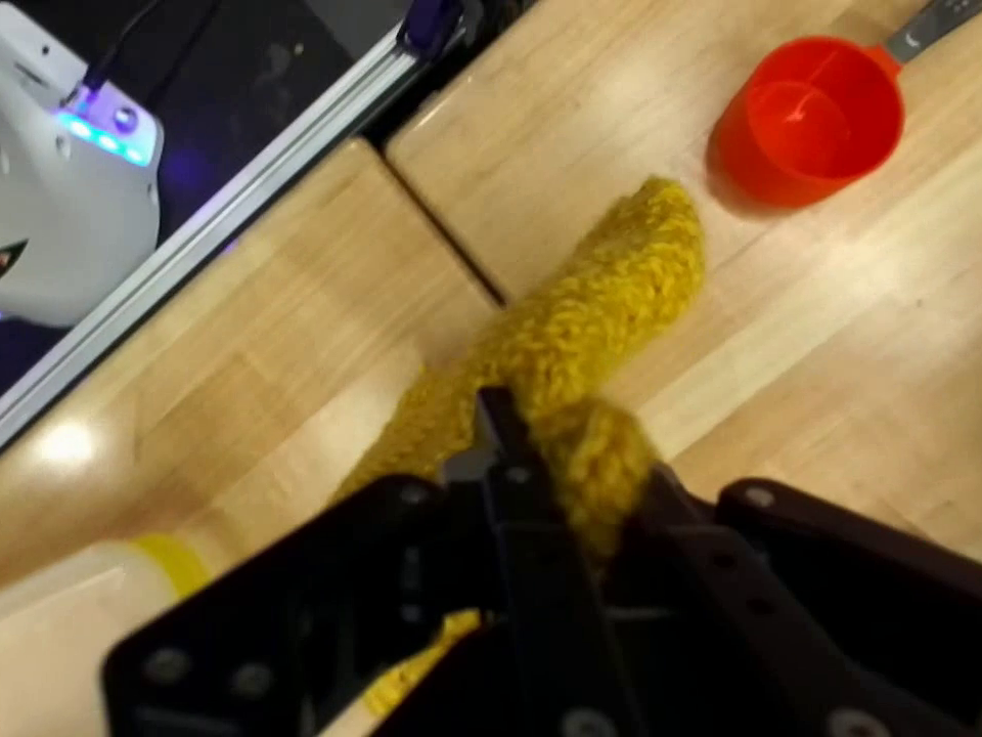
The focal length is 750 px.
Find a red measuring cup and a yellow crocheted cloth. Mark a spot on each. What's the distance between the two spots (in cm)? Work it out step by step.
Red measuring cup: at (808, 129), depth ~ 33.3 cm
Yellow crocheted cloth: at (577, 426), depth ~ 15.0 cm
Offset in the image plane ~ 18.7 cm
Depth offset = 33.3 - 15.0 = 18.3 cm
Straight-line distance = sqrt(offset in the image plane**2 + depth offset**2) = sqrt(18.7**2 + 18.3**2) = 26.2 cm
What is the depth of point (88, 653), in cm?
41.6
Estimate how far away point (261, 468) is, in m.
0.393
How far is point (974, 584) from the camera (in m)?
0.099
